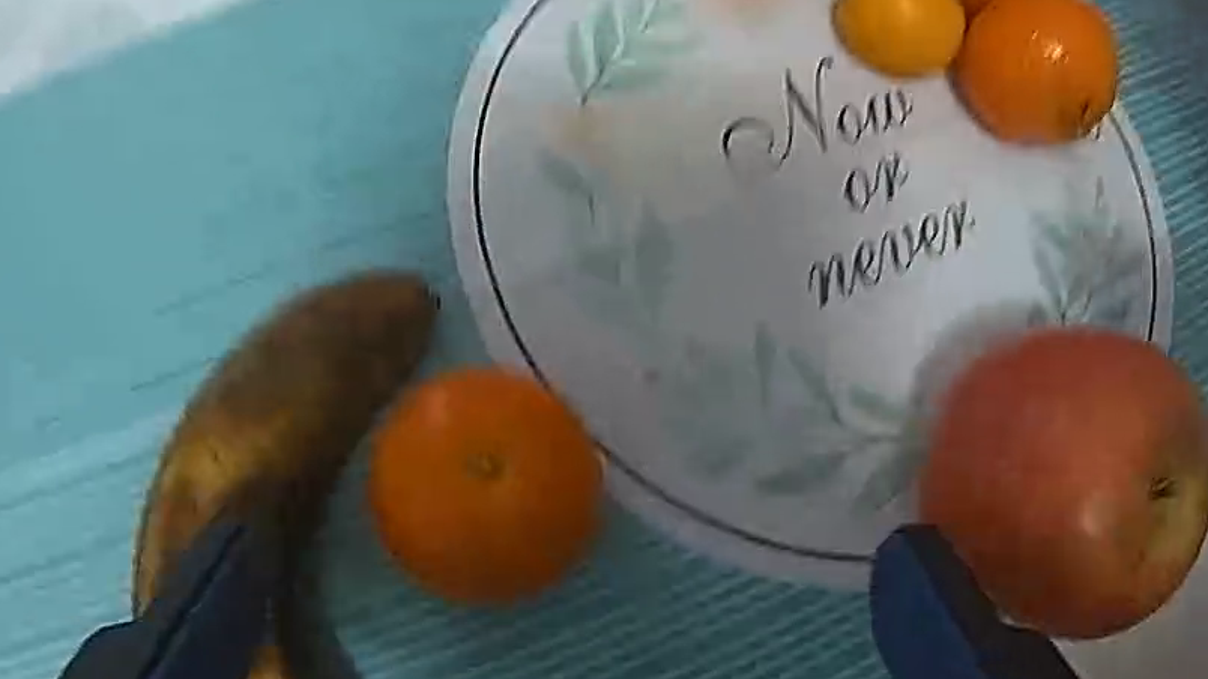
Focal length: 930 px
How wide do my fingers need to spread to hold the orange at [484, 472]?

Around 4 centimeters across.

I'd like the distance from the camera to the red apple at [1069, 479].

It's roughly 15 centimeters from the lens.

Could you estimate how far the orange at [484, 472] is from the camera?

Around 16 centimeters.

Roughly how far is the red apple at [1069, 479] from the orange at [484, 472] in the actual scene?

Approximately 11 centimeters.

